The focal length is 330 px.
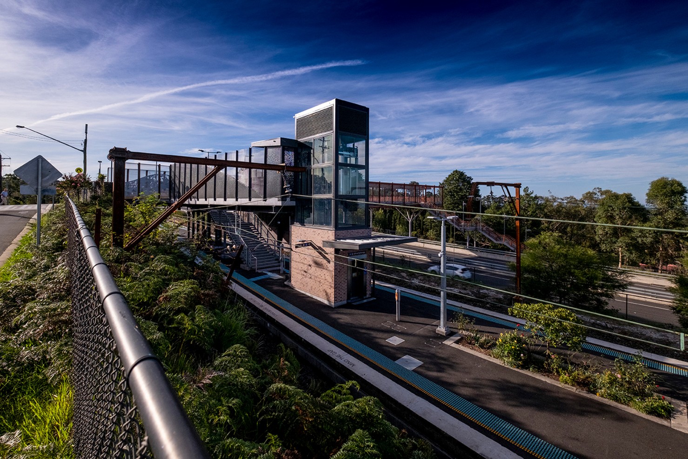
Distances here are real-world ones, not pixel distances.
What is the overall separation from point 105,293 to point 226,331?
5419 millimetres

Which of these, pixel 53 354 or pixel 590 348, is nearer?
pixel 53 354

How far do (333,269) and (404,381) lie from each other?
7.30 meters

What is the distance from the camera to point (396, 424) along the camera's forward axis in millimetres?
8188

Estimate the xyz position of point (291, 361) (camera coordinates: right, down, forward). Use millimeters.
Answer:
(-1183, 2980, 7410)

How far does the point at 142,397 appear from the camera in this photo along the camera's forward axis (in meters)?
0.75

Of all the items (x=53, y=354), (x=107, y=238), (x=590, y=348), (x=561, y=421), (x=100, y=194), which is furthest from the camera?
(x=100, y=194)

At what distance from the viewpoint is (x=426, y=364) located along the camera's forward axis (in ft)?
35.7

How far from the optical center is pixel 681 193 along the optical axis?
27766 mm

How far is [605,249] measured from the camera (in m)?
30.9

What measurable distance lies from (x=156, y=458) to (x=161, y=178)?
30.0 m

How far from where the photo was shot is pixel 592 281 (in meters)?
16.0

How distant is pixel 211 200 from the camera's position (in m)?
22.8

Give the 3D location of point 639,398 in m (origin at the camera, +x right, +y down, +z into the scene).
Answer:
(7.95, 4.53, 8.84)

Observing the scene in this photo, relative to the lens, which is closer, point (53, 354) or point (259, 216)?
point (53, 354)

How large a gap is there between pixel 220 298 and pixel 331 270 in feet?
28.6

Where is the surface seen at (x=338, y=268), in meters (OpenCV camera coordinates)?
(-0.28, 1.93, 16.36)

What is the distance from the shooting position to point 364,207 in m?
17.3

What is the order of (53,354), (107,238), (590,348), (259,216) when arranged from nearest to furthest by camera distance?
1. (53,354)
2. (107,238)
3. (590,348)
4. (259,216)

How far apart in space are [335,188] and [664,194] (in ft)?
100

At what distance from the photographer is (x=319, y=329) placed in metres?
13.3

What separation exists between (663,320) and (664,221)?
14107 mm

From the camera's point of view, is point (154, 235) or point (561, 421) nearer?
point (561, 421)
